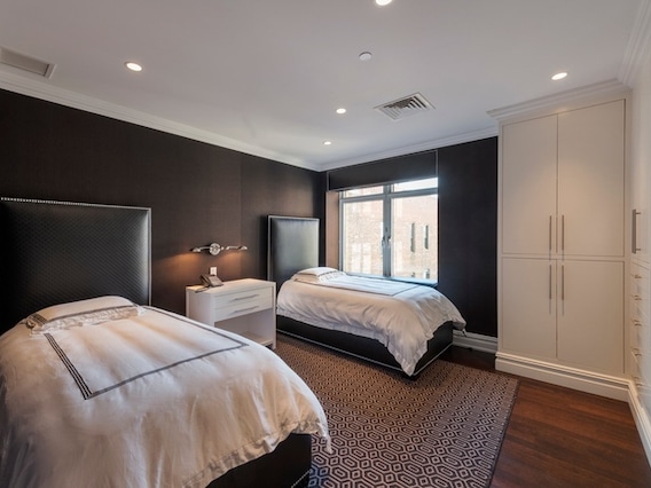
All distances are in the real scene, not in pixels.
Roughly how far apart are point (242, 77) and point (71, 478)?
94.1 inches

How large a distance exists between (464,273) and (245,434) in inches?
129

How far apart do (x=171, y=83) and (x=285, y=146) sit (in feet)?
5.86

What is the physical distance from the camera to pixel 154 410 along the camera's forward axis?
1094 millimetres

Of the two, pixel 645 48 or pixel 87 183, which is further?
pixel 87 183

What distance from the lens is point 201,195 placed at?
3.36 metres

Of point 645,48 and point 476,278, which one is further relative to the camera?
point 476,278

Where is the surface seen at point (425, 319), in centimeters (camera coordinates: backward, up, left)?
(-302, -73, -96)

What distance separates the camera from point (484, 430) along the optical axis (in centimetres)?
212

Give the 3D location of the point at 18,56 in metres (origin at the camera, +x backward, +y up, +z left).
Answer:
(-1.93, 1.24, 2.04)

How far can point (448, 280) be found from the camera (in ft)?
12.9

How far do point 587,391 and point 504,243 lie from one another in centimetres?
138

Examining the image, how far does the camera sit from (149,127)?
2.93 metres

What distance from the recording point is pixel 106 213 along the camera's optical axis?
8.29ft

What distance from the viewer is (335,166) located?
494 centimetres

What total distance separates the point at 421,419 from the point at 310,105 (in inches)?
107

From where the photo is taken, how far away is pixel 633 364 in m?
2.47

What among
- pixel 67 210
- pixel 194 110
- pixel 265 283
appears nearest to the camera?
pixel 67 210

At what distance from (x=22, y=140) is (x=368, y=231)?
13.3ft

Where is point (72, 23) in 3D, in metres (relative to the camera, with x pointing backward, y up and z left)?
(-1.65, 1.24, 1.42)

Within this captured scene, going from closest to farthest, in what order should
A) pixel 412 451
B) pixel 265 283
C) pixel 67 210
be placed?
pixel 412 451
pixel 67 210
pixel 265 283

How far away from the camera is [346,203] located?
520cm

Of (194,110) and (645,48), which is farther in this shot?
(194,110)
